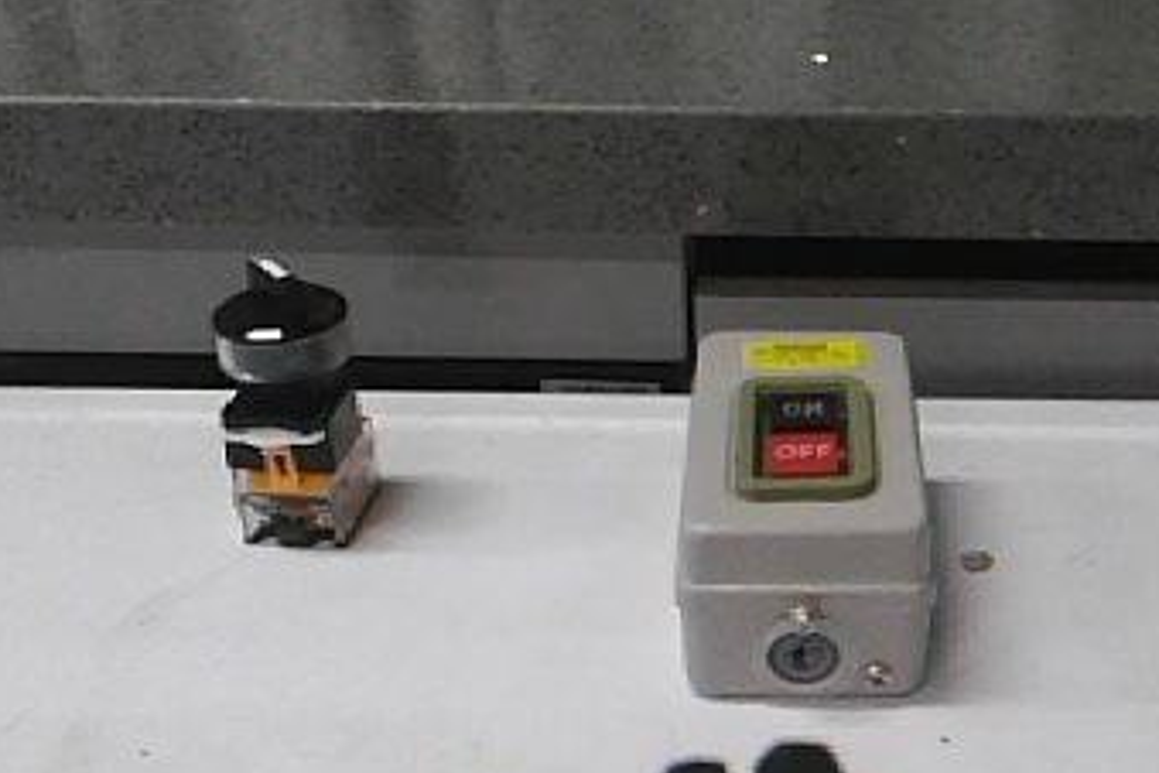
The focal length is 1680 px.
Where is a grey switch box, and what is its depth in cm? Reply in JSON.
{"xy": [801, 528], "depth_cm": 37.0}
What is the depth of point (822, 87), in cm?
49.4
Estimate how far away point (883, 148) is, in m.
0.478
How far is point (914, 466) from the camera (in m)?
0.394
